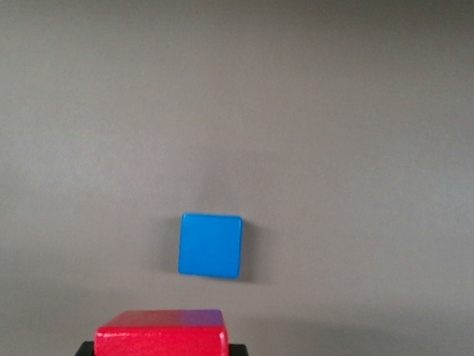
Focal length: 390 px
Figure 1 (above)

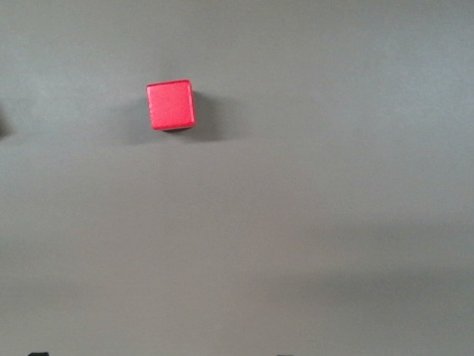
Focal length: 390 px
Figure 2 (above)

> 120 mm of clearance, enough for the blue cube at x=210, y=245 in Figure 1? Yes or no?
Yes
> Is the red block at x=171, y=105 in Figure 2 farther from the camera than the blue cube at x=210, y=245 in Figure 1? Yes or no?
Yes
